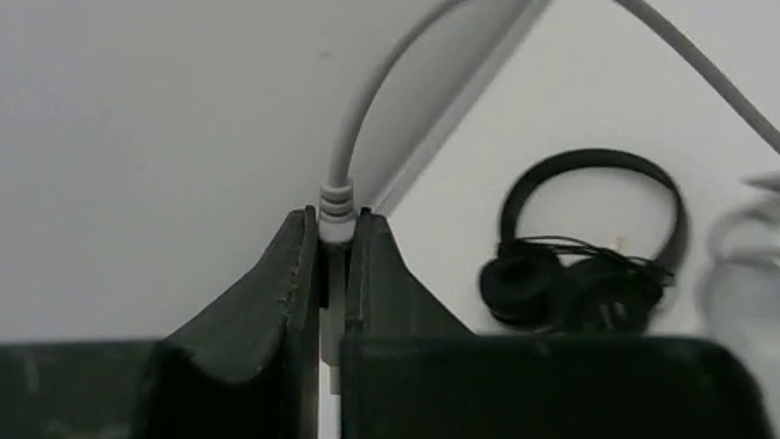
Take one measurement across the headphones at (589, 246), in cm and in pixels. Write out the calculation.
Actual size ≈ 14.7 cm
Opposite edges: (500, 217), (672, 273)
Size in pixels = √((672 − 500)² + (273 − 217)²) = 181 px
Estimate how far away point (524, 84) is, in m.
0.67
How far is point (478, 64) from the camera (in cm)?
74.6
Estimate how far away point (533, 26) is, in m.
0.70
